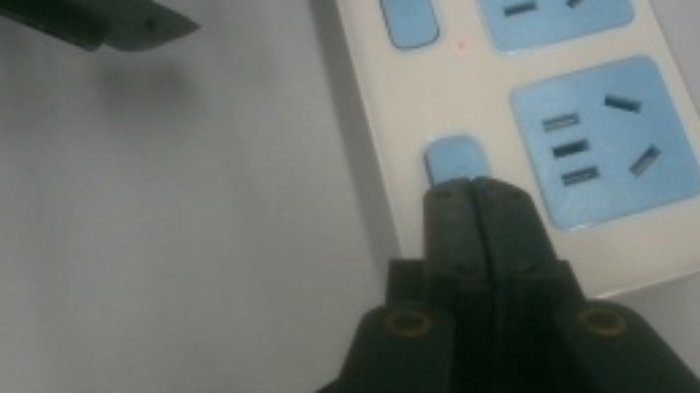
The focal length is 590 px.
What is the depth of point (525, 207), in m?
0.091
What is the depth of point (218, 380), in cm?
14.7
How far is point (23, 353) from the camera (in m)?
0.150
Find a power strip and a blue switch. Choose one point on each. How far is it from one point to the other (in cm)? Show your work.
Power strip: at (522, 85), depth ≈ 13.3 cm
Blue switch: at (405, 4), depth ≈ 14.0 cm
Gap across the image ≈ 3.3 cm
Depth gap = 14.0 - 13.3 = 0.7 cm
Total distance = √(gap across the image² + depth gap²) = √(3.3² + 0.7²) = 3.4 cm
